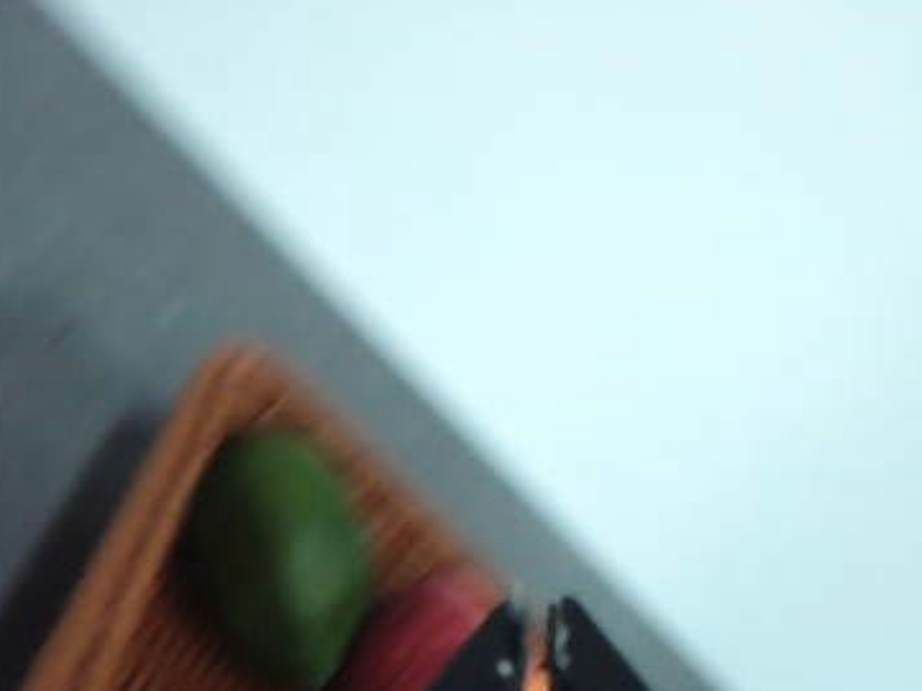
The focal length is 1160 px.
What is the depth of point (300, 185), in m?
0.701
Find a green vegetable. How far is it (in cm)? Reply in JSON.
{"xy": [272, 531], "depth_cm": 36.7}
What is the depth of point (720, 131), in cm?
66.5
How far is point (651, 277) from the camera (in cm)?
70.4
